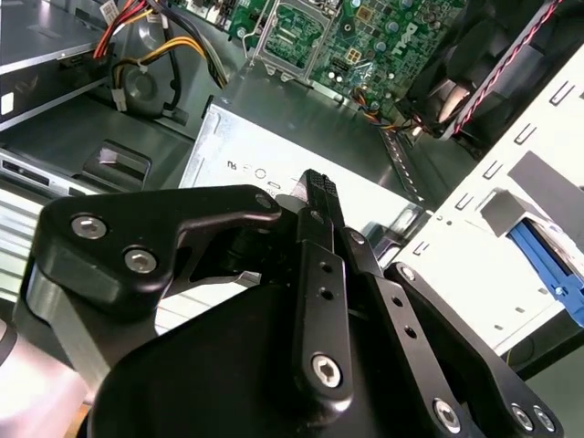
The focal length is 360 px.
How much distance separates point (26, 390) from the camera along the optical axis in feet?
1.24

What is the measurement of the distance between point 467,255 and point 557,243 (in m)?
0.11

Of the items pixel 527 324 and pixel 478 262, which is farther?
pixel 527 324

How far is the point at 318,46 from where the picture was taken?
11.24 inches

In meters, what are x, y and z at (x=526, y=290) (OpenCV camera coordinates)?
(0.306, 0.095, 0.462)

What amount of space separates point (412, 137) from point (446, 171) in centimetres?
8.3

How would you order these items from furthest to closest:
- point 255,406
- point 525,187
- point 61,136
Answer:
point 525,187, point 61,136, point 255,406

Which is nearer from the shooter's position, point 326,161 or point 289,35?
point 326,161

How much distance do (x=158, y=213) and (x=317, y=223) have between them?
0.05 metres

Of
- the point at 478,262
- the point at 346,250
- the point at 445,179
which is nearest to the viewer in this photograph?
the point at 346,250

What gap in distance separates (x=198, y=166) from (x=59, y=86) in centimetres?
13.6

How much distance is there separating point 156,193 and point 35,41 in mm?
222

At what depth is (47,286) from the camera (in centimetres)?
7.1

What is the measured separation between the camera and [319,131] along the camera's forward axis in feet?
0.78

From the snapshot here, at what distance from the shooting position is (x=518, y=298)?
0.47 metres

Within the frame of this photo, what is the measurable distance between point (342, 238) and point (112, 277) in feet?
0.25

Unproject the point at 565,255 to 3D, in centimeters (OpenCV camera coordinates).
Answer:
(23.8, 3.4, 31.0)

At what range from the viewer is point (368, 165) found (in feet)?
0.76

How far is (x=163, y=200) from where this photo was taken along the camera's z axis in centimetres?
9.2

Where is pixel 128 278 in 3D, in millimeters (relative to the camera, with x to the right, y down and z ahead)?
(-30, 11, 67)

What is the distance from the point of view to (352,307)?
0.337 feet

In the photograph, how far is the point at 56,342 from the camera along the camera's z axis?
7.9cm

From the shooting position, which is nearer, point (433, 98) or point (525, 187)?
point (433, 98)
